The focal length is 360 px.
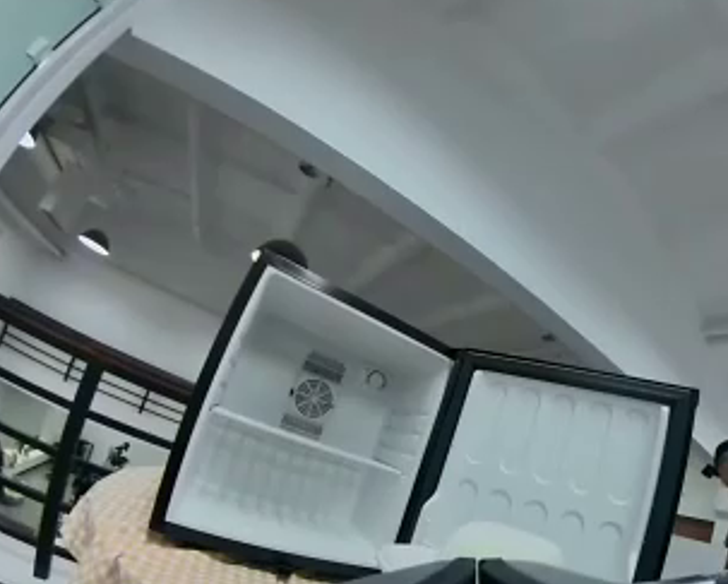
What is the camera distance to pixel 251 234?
4056 mm

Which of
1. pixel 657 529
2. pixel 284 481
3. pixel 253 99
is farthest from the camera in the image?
pixel 253 99

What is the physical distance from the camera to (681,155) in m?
2.07

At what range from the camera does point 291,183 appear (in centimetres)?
330.7

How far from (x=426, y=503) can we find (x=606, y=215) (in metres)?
2.94

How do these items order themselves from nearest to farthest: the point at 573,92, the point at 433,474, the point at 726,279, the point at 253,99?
the point at 433,474 → the point at 253,99 → the point at 573,92 → the point at 726,279

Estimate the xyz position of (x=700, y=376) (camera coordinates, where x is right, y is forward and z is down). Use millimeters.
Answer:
(3720, 2876, 757)

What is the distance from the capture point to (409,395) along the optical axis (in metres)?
0.75

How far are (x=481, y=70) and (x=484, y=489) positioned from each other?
2.62 m

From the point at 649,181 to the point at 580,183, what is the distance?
629mm

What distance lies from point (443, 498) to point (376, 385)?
345 mm

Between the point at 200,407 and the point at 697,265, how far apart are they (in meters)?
4.02

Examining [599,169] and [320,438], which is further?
[599,169]

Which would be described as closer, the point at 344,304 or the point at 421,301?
the point at 344,304

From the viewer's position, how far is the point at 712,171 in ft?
6.52

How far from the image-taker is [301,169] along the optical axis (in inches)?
122.37

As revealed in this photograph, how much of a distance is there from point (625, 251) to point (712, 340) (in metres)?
1.96

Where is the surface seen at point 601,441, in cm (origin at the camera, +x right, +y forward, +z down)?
(35.0, 42.8, 21.3)

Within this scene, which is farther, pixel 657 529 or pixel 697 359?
pixel 697 359

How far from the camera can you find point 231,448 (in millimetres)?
697

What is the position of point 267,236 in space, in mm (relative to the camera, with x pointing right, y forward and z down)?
(-1005, 3996, -587)

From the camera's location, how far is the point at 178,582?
36.8cm

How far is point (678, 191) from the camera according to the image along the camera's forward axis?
2272 mm
